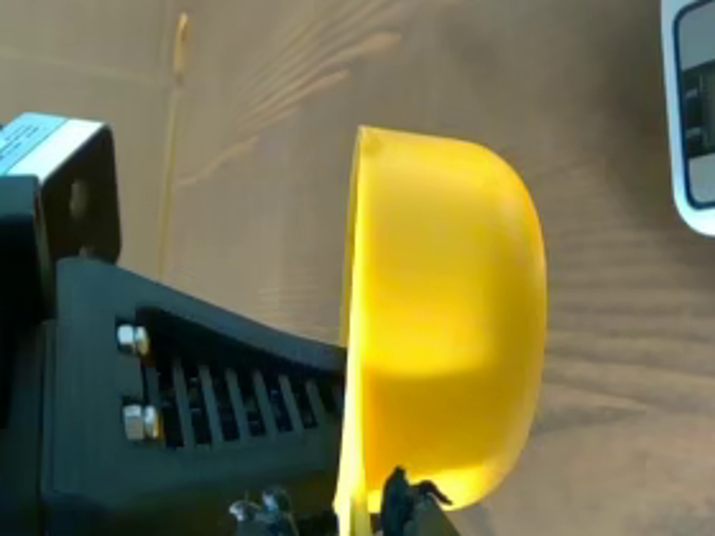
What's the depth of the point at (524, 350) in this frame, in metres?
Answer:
It's about 0.118 metres away.
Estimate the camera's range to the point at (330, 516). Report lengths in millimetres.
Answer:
Its depth is about 143 millimetres.
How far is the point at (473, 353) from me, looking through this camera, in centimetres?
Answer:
11.5 centimetres from the camera.
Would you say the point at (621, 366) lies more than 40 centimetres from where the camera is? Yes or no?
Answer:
No
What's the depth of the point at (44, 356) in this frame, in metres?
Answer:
Looks like 0.128 metres.
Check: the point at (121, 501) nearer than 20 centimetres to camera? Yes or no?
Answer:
Yes
